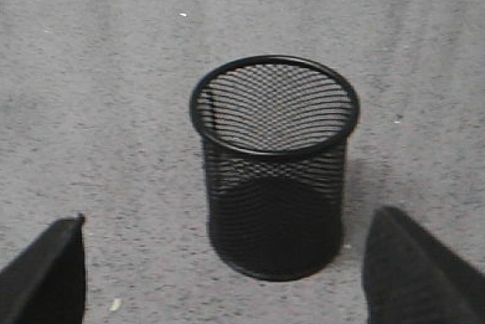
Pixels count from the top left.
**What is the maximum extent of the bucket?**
12.6 cm.

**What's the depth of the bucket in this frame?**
29.7 cm.

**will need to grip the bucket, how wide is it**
7.6 cm.

